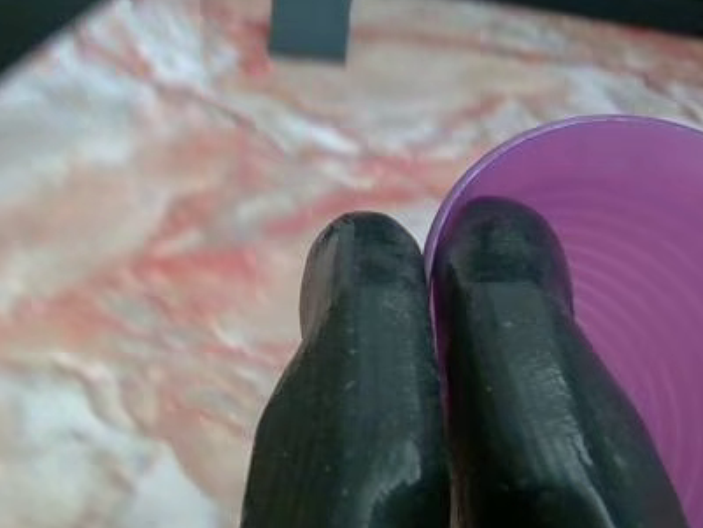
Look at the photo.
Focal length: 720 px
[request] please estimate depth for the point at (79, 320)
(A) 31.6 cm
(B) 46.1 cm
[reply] (A)
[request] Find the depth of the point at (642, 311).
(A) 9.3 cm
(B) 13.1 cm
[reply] (B)
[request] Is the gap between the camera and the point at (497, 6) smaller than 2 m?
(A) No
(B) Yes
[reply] (B)
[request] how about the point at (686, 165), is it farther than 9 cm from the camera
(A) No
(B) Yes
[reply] (B)
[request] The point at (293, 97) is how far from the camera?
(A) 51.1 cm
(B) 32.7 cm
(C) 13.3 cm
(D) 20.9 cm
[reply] (A)
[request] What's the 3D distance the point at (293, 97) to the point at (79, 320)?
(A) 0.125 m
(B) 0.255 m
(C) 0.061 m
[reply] (B)
